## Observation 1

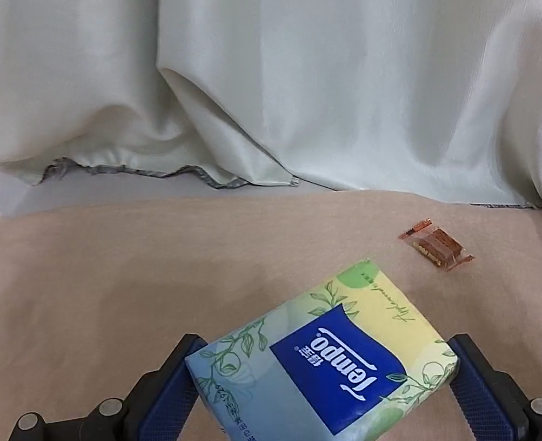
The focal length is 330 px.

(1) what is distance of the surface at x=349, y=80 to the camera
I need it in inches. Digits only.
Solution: 12.0
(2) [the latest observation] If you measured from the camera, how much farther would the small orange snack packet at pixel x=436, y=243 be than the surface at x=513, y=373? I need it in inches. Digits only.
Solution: 3.7
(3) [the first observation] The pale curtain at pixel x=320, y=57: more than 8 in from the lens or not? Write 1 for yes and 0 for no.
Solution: 1
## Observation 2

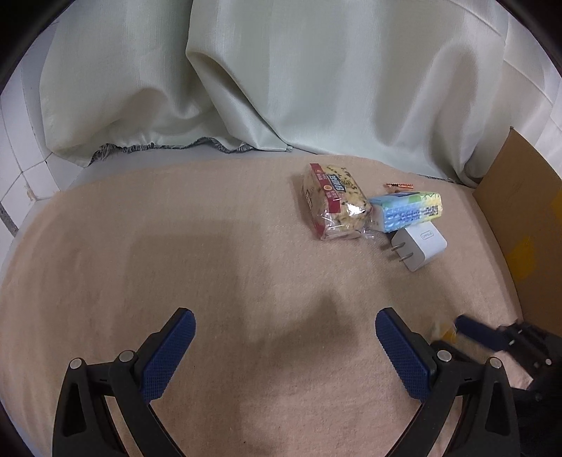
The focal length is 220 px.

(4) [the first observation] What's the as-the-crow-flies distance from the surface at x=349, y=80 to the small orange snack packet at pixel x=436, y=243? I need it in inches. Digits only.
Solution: 7.1
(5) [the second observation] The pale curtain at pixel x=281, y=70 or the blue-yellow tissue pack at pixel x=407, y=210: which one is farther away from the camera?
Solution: pale curtain
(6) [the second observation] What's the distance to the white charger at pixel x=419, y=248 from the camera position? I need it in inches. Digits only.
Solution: 6.4
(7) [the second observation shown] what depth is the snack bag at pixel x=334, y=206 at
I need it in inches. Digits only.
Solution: 6.5
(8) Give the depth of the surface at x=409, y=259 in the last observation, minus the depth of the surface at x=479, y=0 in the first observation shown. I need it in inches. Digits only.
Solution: -1.1
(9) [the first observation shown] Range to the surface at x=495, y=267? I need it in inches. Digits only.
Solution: 10.2
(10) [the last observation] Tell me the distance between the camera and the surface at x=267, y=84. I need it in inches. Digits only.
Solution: 7.9
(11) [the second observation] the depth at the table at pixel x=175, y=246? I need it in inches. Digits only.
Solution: 6.7
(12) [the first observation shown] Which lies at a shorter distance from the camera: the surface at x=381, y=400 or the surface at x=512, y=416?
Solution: surface at x=512, y=416
